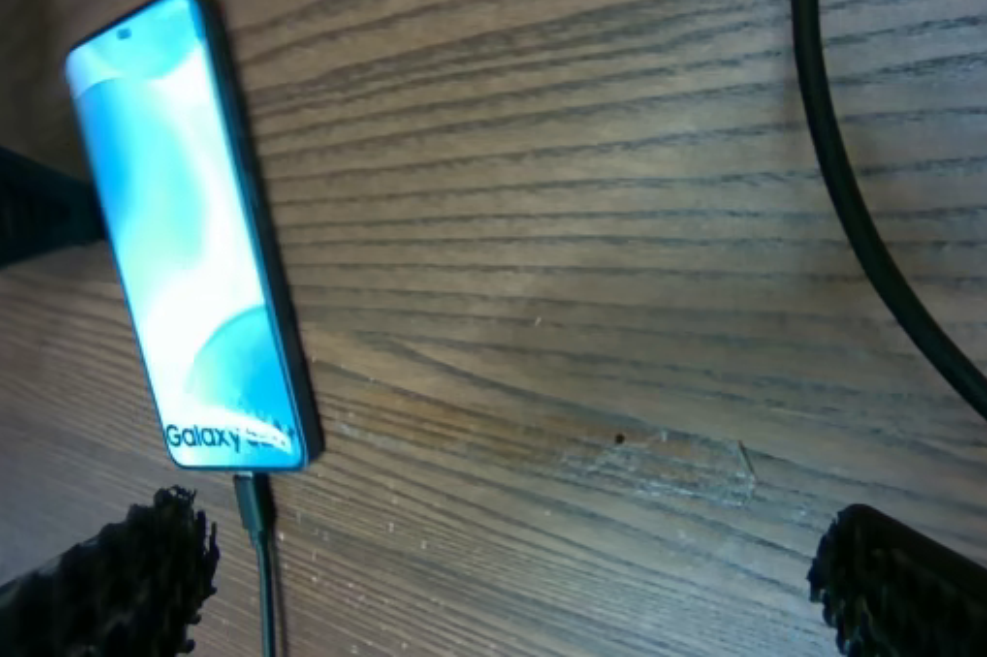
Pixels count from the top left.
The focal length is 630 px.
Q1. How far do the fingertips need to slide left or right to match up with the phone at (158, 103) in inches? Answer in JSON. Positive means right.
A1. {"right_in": -4.7}

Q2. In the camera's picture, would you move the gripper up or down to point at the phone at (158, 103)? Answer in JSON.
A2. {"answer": "up"}

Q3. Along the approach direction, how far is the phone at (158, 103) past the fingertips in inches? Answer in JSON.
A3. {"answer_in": 5.3}

